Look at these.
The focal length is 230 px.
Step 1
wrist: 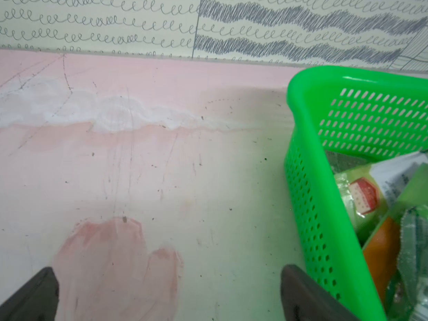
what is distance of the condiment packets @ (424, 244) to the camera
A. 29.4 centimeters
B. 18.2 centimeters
B
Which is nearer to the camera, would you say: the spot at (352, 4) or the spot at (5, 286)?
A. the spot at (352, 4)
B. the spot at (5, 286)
B
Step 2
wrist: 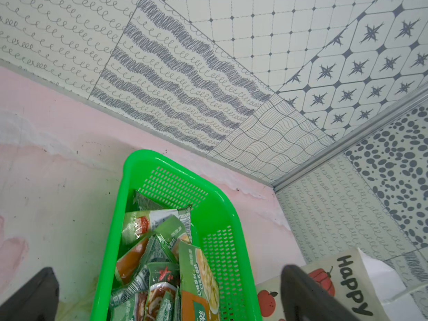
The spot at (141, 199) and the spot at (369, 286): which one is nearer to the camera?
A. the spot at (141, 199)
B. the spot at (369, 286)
B
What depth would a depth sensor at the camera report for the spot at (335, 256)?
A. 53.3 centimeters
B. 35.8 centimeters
B
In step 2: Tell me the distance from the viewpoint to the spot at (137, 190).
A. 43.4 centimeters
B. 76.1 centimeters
A
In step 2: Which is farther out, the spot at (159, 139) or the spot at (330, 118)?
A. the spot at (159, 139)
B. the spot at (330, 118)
B
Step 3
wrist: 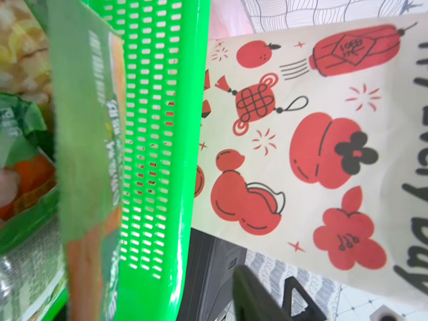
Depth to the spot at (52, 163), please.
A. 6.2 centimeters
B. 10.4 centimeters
B
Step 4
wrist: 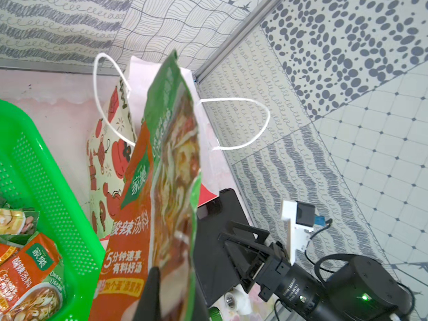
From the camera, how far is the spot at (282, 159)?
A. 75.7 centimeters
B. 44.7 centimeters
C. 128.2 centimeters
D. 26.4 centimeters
A
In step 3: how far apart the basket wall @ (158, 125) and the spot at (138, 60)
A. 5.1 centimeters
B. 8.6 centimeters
A
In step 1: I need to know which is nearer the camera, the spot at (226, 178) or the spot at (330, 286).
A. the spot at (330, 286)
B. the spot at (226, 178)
A
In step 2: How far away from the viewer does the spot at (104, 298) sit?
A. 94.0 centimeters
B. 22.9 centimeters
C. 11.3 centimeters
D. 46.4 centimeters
B
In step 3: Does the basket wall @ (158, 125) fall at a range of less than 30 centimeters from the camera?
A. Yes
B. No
A
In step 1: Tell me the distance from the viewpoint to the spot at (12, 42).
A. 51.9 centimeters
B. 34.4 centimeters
B
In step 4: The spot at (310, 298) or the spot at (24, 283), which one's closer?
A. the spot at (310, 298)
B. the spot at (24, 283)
B
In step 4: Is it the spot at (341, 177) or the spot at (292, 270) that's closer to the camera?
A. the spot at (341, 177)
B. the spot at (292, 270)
B
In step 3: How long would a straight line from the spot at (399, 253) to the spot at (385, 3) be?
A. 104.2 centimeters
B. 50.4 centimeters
B
